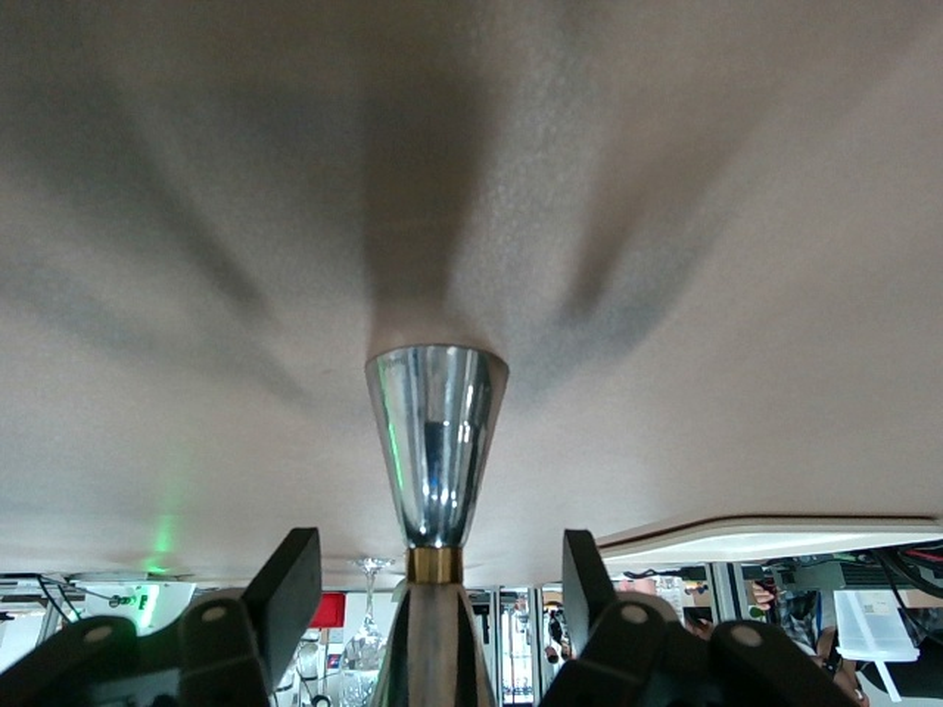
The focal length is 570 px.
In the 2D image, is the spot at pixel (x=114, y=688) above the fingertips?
No.

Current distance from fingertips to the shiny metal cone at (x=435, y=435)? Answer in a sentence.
The gap is 1.9 inches.

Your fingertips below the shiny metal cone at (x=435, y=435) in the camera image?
Yes.

